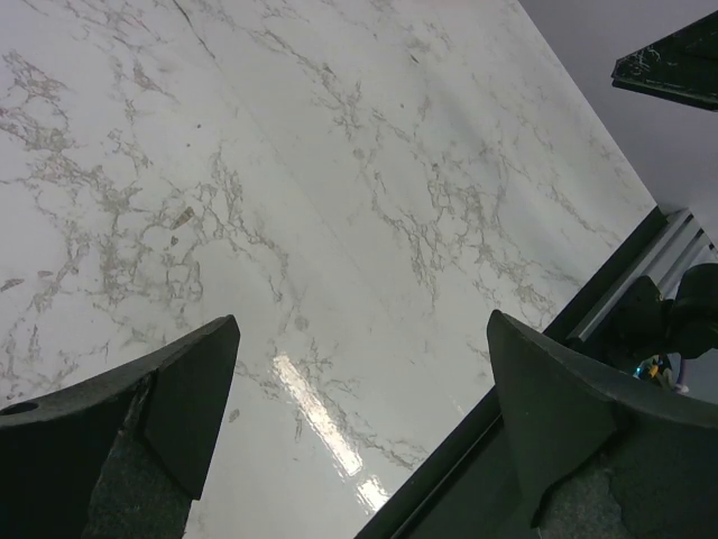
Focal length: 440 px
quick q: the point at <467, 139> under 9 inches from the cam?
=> Nope
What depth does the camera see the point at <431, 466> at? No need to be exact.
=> 16 inches
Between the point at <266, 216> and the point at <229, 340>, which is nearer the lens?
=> The point at <229, 340>
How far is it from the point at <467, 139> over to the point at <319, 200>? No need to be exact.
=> 9 inches
